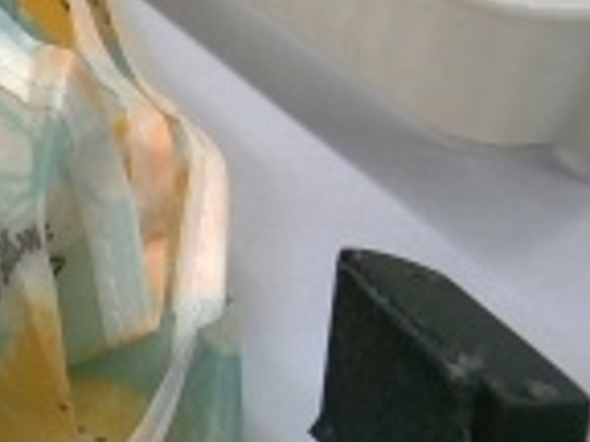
From the lens, pixel (333,206) is about 6.5 inches away.
The camera sees pixel (415,133) at a depth of 6.8 inches.
A string stretched from pixel (186,145) to pixel (415,133) would measure 1.9 inches.
The camera's distance to pixel (260,206) is greater than its distance to pixel (161,169) by 1.2 inches.
